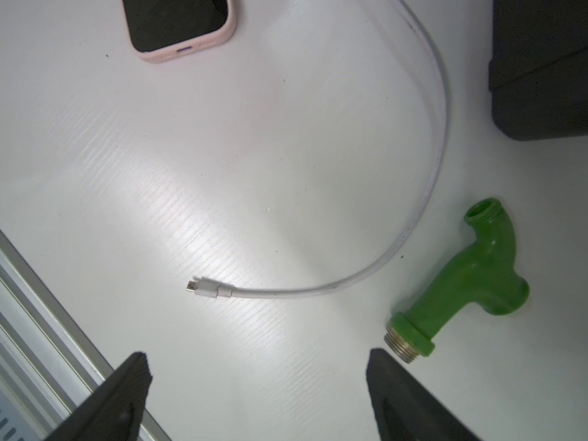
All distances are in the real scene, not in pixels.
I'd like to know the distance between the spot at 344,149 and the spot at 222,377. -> about 18 cm
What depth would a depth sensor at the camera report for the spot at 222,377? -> about 21 cm
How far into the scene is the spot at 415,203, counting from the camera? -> about 19 cm
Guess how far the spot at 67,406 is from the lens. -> about 21 cm
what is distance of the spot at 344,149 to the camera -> about 19 cm
